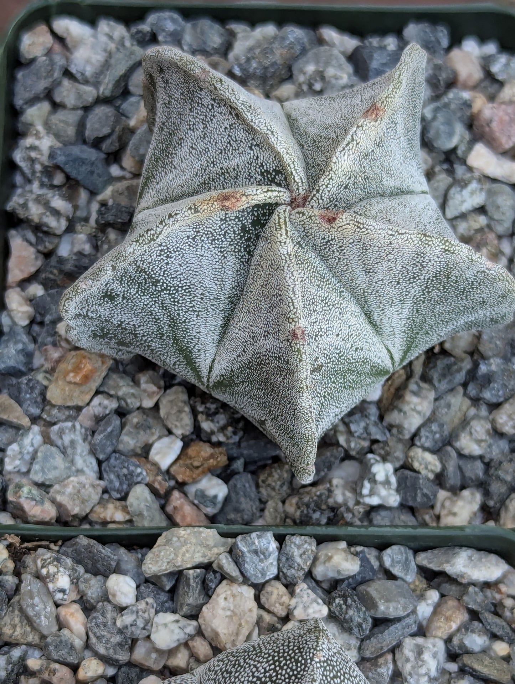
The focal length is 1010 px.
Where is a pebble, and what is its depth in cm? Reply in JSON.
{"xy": [464, 564], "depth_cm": 17.7}
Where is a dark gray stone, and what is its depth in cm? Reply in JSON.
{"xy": [108, 635], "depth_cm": 17.2}
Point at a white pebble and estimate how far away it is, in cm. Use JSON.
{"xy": [171, 630], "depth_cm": 17.3}
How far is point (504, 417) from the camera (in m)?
0.194
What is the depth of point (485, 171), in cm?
21.1
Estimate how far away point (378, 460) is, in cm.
19.0
